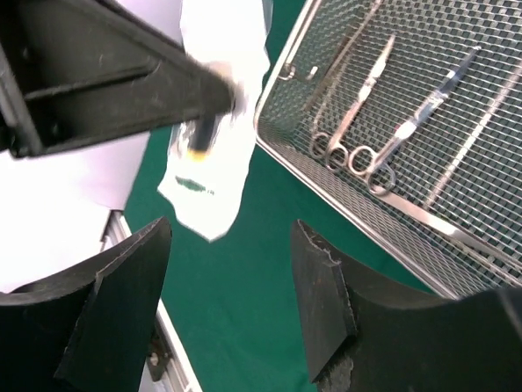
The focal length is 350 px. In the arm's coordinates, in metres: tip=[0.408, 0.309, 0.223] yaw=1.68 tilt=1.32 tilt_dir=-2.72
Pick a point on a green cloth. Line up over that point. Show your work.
Green cloth: at (229, 292)
Going straight down, the gripper lands at: (383, 249)
Error right in the image: about -0.260 m
Error up in the image: about -0.030 m
Image right, in the arm's axes = (cos(yaw), sin(yaw)) = (cos(1.68), sin(1.68)) = (-0.109, 0.994)
Image up, in the arm's axes = (-sin(yaw), cos(yaw)) = (-0.994, -0.109)
Move = error right * image right + error up * image up = -0.260 * (-0.109, 0.994) + (-0.030) * (-0.994, -0.109) = (0.058, -0.255) m
Target = tip + move = (0.408, 0.309) + (0.058, -0.255) = (0.466, 0.054) m
Distance to move = sqrt(0.058^2 + (-0.255)^2) = 0.262 m
Lined up already (within 0.02 m)? 0.262 >= 0.02, so no
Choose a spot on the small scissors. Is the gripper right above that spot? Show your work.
Small scissors: at (380, 160)
Going straight down, the gripper lands at: (383, 249)
Error right in the image: about -0.026 m
Error up in the image: about 0.085 m
Image right, in the arm's axes = (cos(yaw), sin(yaw)) = (cos(1.68), sin(1.68)) = (-0.109, 0.994)
Image up, in the arm's axes = (-sin(yaw), cos(yaw)) = (-0.994, -0.109)
Move = error right * image right + error up * image up = -0.026 * (-0.109, 0.994) + 0.085 * (-0.994, -0.109) = (-0.082, -0.035) m
Target = tip + move = (0.408, 0.309) + (-0.082, -0.035) = (0.326, 0.274) m
Distance to move = sqrt((-0.082)^2 + (-0.035)^2) = 0.089 m
Lined up (within 0.02 m)? 0.089 >= 0.02, so no
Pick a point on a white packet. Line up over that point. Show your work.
White packet: at (225, 19)
Going straight down, the gripper lands at: (383, 249)
Error right in the image: about 0.026 m, ignoring height (the point only appears left of the landing spot because of the viewpoint)
Error up in the image: about 0.078 m
Image right, in the arm's axes = (cos(yaw), sin(yaw)) = (cos(1.68), sin(1.68)) = (-0.109, 0.994)
Image up, in the arm's axes = (-sin(yaw), cos(yaw)) = (-0.994, -0.109)
Move = error right * image right + error up * image up = 0.026 * (-0.109, 0.994) + 0.078 * (-0.994, -0.109) = (-0.080, 0.017) m
Target = tip + move = (0.408, 0.309) + (-0.080, 0.017) = (0.328, 0.326) m
Distance to move = sqrt((-0.080)^2 + 0.017^2) = 0.082 m
Lined up already (within 0.02 m)? 0.082 >= 0.02, so no
